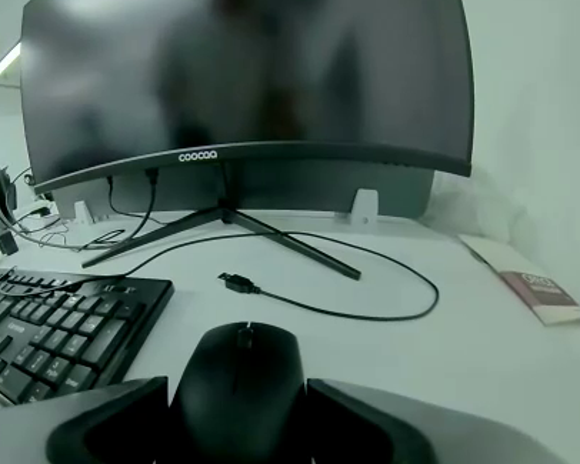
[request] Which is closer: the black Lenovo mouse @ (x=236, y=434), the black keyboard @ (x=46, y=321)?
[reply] black Lenovo mouse
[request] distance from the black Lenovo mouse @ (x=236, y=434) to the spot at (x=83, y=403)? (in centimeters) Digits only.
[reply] 5.9
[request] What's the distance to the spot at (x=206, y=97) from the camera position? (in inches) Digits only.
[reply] 7.8
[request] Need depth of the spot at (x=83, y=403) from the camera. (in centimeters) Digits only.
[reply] 3.7
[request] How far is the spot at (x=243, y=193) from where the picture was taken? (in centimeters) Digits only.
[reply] 35.2
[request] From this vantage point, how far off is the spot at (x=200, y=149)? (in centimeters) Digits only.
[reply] 21.4
